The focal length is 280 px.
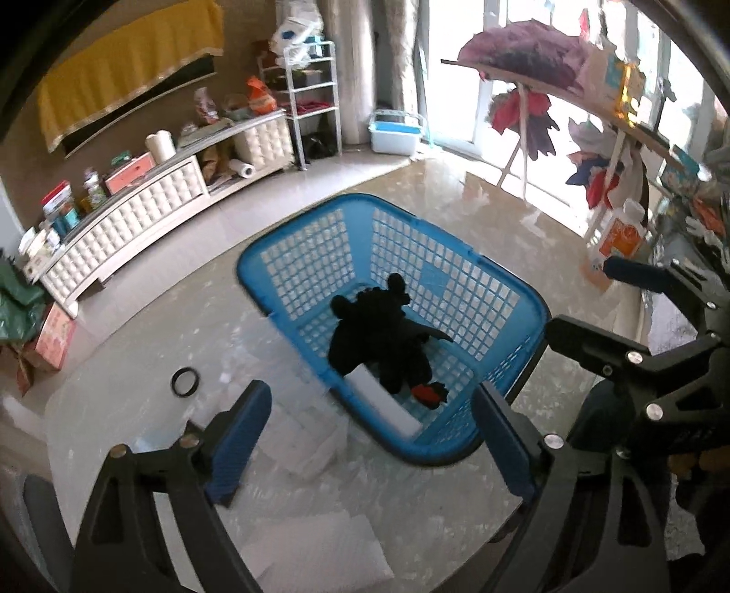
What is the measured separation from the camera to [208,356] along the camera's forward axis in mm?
323

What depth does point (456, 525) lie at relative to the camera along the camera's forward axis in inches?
7.75

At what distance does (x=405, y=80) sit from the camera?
1.370 meters

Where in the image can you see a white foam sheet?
(320,548)

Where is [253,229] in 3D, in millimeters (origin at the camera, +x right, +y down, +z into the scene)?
(-527, -352, 1181)

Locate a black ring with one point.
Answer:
(186, 382)

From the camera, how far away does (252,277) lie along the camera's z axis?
0.238 meters

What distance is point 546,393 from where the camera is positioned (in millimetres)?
272

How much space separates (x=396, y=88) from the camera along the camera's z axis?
4.706 ft

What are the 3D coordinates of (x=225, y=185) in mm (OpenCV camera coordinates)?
(-795, -670, 1310)

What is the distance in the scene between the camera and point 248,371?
310 millimetres

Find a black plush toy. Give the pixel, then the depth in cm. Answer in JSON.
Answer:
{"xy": [383, 342], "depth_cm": 28.6}

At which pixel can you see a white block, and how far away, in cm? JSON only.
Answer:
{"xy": [388, 402], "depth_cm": 22.2}

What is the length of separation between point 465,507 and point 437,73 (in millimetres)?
2152

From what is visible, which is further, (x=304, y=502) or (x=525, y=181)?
(x=525, y=181)

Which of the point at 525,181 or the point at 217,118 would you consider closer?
the point at 525,181

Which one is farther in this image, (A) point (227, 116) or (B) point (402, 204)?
(A) point (227, 116)

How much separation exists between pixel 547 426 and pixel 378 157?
5.670ft

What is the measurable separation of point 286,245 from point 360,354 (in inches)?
5.36

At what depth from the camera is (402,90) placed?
1.425m

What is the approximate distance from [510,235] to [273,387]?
0.454 metres

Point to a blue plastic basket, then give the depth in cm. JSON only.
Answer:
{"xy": [456, 283], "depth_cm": 26.7}
